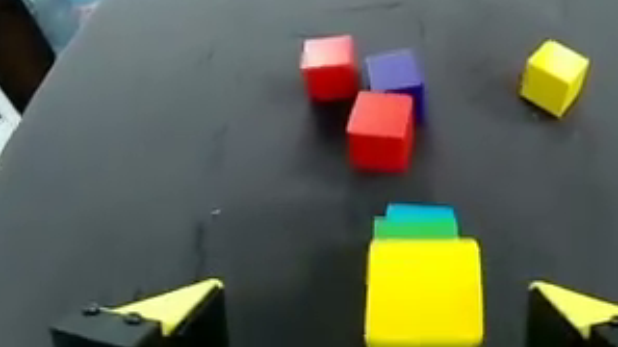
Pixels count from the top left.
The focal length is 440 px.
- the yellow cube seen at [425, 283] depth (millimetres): 111
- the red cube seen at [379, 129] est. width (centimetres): 3.3
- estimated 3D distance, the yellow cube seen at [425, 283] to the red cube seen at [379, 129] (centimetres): 12.0
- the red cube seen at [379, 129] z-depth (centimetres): 22.3
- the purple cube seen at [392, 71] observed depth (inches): 9.9
